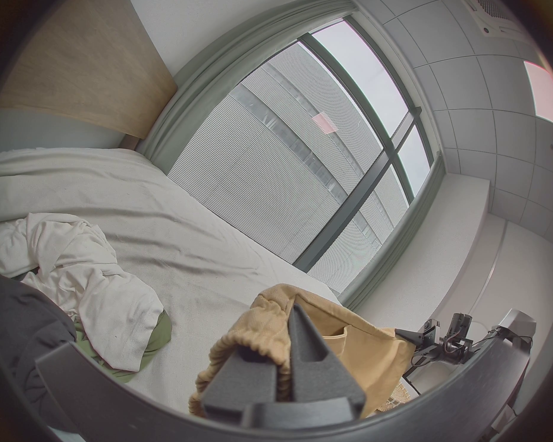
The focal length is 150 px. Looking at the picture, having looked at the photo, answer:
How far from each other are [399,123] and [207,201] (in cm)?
230.1

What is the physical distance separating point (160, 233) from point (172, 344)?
0.316 m

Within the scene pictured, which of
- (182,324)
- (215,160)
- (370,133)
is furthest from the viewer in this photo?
(370,133)

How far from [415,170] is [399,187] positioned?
458mm

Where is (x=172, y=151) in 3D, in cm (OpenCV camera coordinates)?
(-63.7, -42.9, 79.0)

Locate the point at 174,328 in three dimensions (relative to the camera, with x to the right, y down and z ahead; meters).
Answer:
(-0.186, 0.195, 0.212)

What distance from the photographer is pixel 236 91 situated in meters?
0.900

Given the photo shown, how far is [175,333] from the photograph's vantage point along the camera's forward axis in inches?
8.03

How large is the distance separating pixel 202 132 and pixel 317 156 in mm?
910

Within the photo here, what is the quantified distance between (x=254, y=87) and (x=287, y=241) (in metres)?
1.296

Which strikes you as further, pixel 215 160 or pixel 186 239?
pixel 215 160

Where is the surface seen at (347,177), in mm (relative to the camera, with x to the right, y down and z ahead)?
(681, -420, 1377)

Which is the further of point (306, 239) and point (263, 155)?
point (306, 239)

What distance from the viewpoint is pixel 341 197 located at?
1419 mm

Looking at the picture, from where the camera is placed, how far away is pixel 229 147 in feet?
3.290

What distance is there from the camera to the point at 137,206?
38.7cm

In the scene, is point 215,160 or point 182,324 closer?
point 182,324

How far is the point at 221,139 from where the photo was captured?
3.187ft

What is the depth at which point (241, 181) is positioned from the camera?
1.098 meters

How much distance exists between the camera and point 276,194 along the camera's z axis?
1.212 m

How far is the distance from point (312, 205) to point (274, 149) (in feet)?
1.896

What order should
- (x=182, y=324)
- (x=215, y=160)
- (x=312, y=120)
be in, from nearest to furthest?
(x=182, y=324), (x=215, y=160), (x=312, y=120)

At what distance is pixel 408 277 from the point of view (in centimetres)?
142.3
